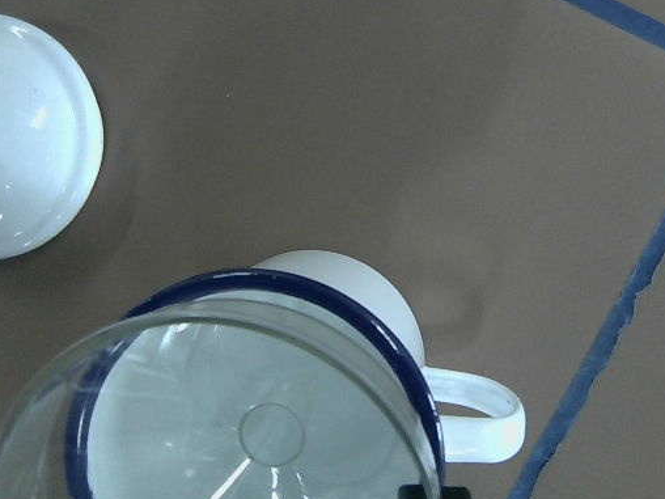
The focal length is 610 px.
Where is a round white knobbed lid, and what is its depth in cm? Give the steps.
Position in the image: (38, 129)
Opposite edges: (37, 29), (37, 246)
Apparent size = 246 - 29 = 217 px
Actual size ≈ 9.6 cm
Depth = focal length × actual size / apparent size = 610 × 9.6 / 217 = 27.0 cm
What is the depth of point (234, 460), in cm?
19.4
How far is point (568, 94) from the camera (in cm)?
26.2
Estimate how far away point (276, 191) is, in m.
0.271
